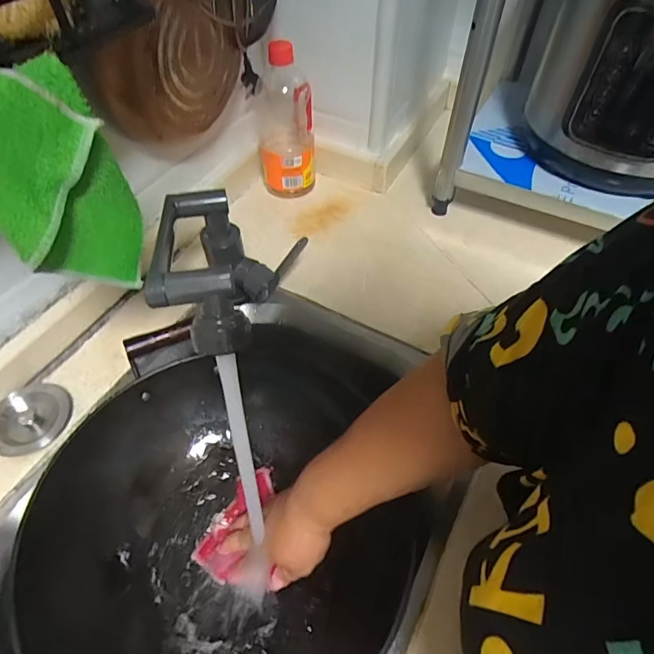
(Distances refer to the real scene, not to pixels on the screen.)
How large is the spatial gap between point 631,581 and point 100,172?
37.5 cm

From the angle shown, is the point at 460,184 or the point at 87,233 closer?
the point at 87,233

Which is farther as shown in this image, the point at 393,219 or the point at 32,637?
the point at 393,219

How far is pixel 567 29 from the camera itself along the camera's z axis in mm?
549

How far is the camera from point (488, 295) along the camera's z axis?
0.608 m

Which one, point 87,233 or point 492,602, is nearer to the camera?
point 492,602

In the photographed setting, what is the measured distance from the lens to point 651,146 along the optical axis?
0.526m

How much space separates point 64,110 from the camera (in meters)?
0.278

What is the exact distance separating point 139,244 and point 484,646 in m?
0.357

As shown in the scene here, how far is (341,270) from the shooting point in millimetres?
639

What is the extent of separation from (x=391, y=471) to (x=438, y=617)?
0.137 meters

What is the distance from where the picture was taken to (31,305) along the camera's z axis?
1.717 ft

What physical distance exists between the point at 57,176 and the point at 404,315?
43.1 centimetres

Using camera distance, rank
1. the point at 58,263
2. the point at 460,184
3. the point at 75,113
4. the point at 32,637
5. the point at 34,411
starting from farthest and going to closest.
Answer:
the point at 460,184, the point at 34,411, the point at 32,637, the point at 58,263, the point at 75,113

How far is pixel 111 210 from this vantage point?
338mm

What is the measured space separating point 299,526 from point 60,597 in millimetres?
228

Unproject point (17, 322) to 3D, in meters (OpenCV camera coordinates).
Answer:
(-0.359, -0.006, 0.515)

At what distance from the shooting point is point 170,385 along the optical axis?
21.49 inches

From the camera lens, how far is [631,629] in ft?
0.502

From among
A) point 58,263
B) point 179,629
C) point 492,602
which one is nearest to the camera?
point 492,602

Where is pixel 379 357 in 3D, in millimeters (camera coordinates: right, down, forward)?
(66, 39, 563)

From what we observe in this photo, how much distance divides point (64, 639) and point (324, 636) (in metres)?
0.226

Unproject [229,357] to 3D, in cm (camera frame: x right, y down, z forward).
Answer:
(-8.1, 2.6, 36.9)
